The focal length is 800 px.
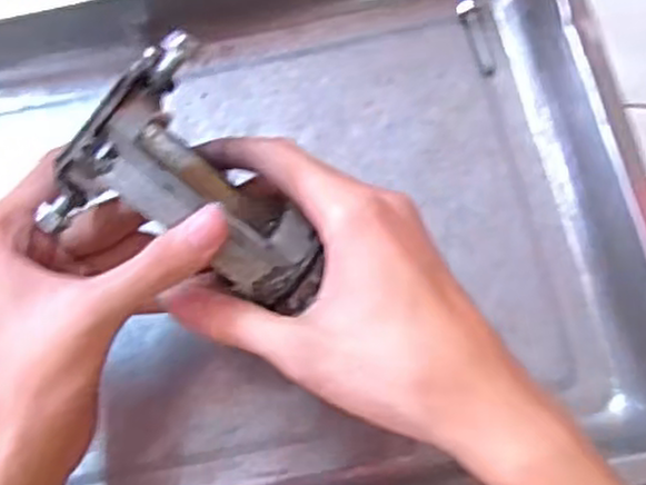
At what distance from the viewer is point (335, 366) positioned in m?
0.28

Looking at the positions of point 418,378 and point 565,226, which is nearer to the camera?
point 418,378

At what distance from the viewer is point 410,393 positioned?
0.27 metres

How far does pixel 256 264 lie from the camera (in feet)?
1.00

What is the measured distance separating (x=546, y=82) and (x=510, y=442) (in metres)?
0.22

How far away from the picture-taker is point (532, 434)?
274 millimetres

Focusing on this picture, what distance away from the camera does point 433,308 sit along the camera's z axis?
0.929 ft

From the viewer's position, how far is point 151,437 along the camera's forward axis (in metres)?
0.40

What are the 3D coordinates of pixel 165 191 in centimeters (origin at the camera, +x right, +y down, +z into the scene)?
(-5.8, -1.9, 29.0)

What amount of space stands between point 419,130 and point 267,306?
168 mm

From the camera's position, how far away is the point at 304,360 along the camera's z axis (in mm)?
286

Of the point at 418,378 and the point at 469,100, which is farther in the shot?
the point at 469,100

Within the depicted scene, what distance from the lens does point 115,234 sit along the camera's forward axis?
0.34m

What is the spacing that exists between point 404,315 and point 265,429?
0.15 metres

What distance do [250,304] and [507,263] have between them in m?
0.16

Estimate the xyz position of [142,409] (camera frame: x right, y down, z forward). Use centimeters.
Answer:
(-9.2, 8.5, 40.4)

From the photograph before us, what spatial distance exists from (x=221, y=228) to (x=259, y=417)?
14.4cm

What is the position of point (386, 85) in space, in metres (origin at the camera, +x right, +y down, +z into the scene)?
(0.034, -0.087, 0.445)

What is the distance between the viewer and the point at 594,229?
1.346ft

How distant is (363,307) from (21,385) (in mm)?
128
